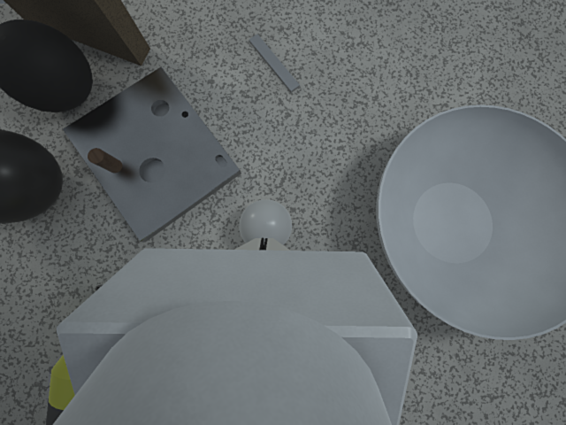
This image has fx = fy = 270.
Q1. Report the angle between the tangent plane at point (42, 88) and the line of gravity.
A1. 26°

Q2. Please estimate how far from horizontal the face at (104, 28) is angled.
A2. 90°

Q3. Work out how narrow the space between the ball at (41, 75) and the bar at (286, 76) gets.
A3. 14.3 centimetres

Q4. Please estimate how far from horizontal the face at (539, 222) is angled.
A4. 37°

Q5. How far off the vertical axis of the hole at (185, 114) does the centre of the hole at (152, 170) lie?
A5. 5.8 centimetres

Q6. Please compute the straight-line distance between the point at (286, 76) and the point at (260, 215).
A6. 14.6 centimetres

